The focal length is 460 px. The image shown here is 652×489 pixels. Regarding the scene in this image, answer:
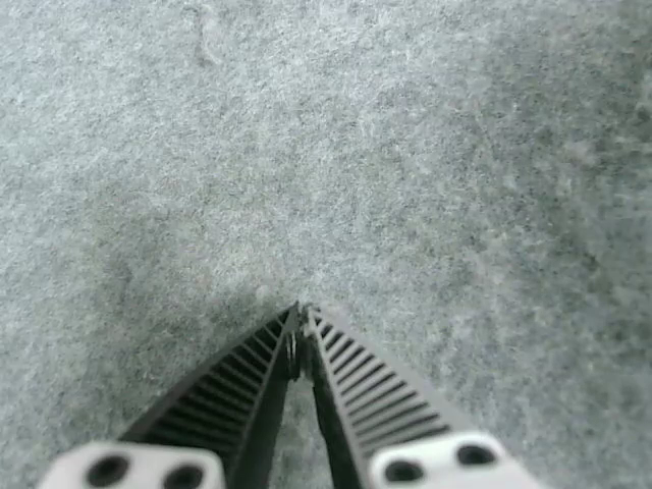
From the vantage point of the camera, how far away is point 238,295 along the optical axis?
6.66 inches

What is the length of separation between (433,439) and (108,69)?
0.23m

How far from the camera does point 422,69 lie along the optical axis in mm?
190

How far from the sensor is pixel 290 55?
209mm

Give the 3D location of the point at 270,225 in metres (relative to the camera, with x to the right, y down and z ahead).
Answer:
(-0.021, -0.008, 0.177)

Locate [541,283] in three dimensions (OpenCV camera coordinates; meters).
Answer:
(0.069, 0.012, 0.147)

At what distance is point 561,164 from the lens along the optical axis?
161 mm

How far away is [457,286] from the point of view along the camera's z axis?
6.01 inches

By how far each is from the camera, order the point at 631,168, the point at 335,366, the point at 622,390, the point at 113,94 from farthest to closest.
the point at 113,94 → the point at 631,168 → the point at 622,390 → the point at 335,366

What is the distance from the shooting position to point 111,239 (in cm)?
19.2

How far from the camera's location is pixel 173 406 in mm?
88

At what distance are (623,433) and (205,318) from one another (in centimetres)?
13.6

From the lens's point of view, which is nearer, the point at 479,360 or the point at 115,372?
the point at 479,360

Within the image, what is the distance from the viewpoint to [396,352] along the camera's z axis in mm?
149

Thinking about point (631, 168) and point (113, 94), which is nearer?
point (631, 168)

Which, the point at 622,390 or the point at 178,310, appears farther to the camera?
the point at 178,310

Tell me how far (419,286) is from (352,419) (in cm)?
7.7

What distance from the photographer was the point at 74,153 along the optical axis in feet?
0.71

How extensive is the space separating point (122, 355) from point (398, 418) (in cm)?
12.3

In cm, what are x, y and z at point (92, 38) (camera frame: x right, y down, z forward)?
(-12.4, -11.0, 24.5)

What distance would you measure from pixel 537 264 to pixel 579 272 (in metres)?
0.01

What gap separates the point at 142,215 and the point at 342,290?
9.3 centimetres

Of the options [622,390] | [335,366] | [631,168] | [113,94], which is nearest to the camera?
[335,366]
